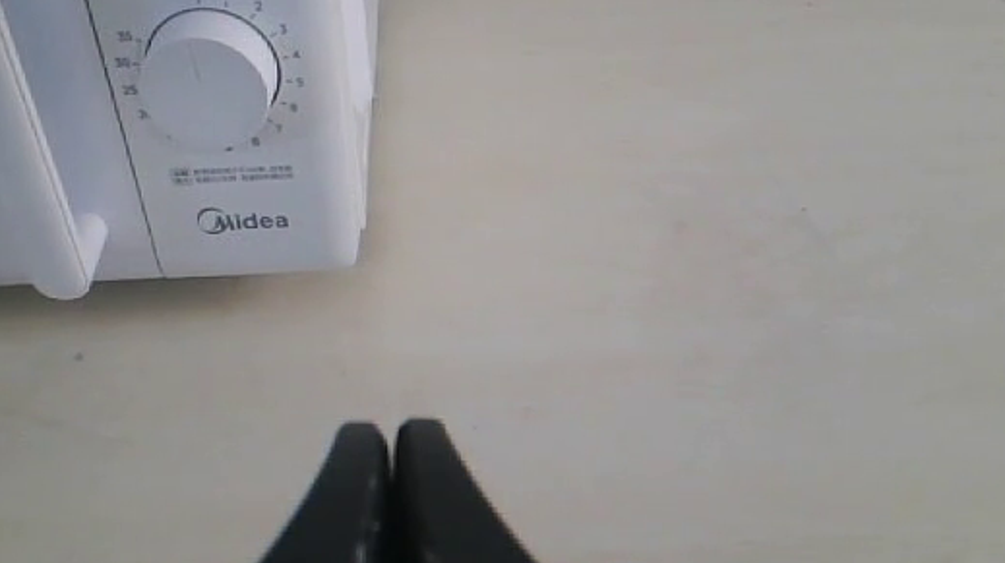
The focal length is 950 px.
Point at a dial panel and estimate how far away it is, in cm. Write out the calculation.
Location: (304, 130)
Edge pixels: (103, 56), (341, 2)
Span in pixels = sqrt((341 - 103)**2 + (56 - 2)**2) = 244 px
Actual span ~ 8.4 cm
Distance = focal length * actual span / span in pixels = 950 * 8.4 / 244 = 32.7 cm
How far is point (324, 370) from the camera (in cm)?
37.1
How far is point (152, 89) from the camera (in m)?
0.320
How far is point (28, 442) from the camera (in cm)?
35.3
